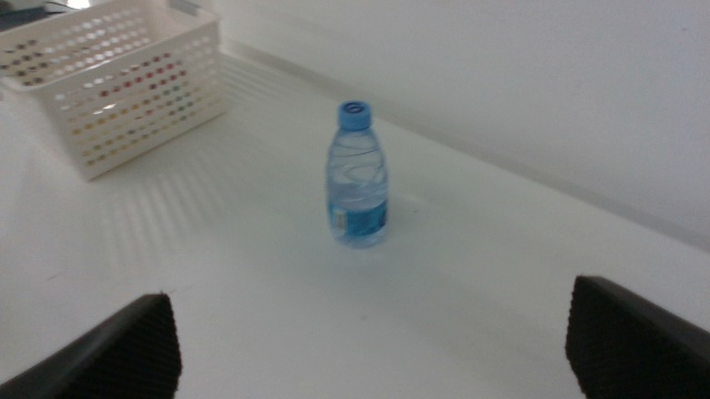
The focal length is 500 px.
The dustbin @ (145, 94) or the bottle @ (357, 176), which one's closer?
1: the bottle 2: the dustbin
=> 1
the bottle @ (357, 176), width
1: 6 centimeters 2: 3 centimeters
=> 1
